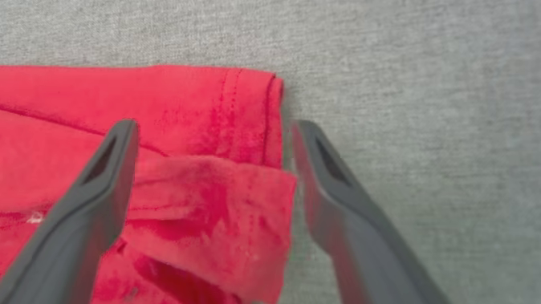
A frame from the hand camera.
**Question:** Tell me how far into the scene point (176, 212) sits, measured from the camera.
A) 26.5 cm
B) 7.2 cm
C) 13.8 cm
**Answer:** C) 13.8 cm

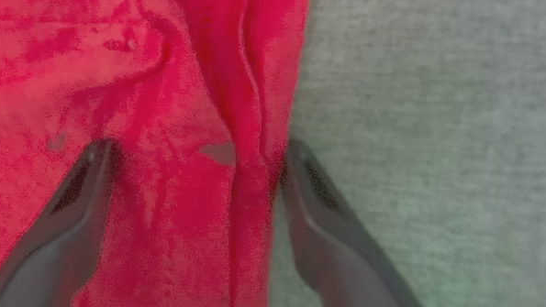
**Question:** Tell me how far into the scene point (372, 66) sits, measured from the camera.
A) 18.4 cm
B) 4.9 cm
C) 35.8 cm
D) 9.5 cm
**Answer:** D) 9.5 cm

